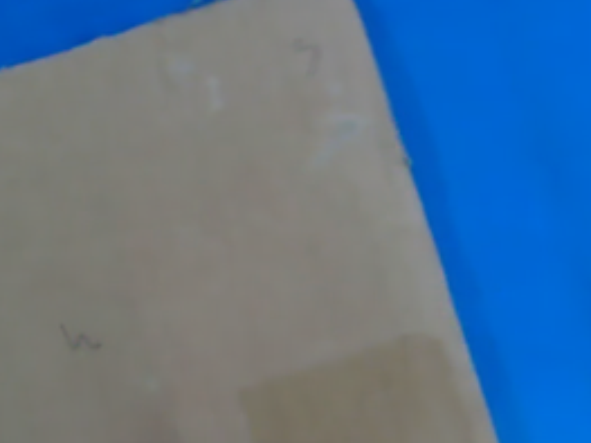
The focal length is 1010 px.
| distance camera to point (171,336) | 28.7 cm |
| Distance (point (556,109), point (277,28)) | 8.3 cm |
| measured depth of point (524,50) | 30.1 cm |
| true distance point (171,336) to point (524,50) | 13.0 cm |
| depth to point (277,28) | 29.8 cm |
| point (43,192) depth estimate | 29.1 cm |
